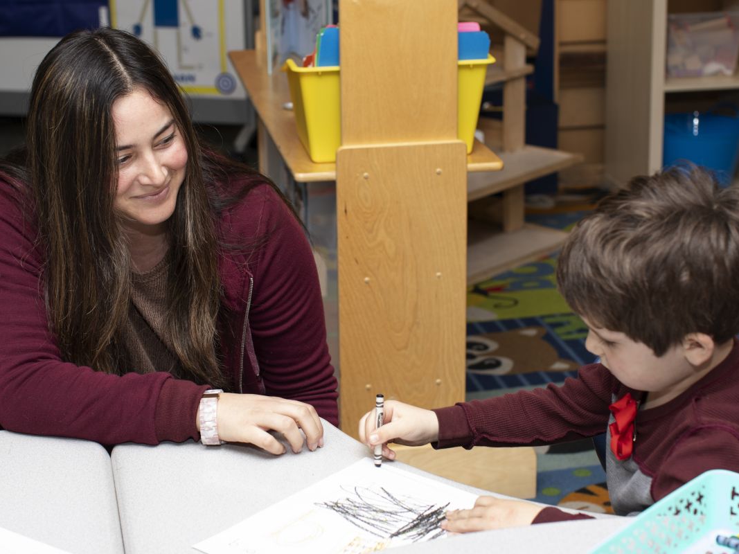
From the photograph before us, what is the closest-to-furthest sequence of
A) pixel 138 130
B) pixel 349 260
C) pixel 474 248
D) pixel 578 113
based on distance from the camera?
pixel 138 130, pixel 349 260, pixel 474 248, pixel 578 113

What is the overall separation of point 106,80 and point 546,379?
1.59m

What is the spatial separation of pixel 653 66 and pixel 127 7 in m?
2.31

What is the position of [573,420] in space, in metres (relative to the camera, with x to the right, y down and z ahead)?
(0.25, 0.17, 1.23)

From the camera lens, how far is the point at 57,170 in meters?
1.33

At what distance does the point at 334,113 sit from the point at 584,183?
2.72 m

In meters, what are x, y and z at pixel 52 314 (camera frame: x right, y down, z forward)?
(-0.41, 0.05, 1.32)

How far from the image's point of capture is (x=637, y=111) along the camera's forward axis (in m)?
3.93

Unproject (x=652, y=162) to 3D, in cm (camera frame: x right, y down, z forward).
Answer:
(106, -43, 383)

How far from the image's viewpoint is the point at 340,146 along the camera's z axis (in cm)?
185

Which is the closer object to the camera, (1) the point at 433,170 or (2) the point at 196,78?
(1) the point at 433,170

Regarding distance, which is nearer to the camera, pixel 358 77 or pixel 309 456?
pixel 309 456

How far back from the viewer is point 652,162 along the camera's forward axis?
3826 millimetres

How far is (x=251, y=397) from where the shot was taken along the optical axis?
3.88ft

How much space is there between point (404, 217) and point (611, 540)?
114 centimetres

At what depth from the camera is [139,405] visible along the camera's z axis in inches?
46.2

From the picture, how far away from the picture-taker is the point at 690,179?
3.28 feet

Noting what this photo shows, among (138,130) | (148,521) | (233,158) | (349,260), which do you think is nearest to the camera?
(148,521)

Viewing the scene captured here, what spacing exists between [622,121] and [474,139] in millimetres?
2274

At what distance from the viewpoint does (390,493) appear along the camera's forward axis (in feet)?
3.54

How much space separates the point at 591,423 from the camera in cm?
123

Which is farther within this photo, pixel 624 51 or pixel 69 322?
pixel 624 51

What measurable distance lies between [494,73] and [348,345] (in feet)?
5.72
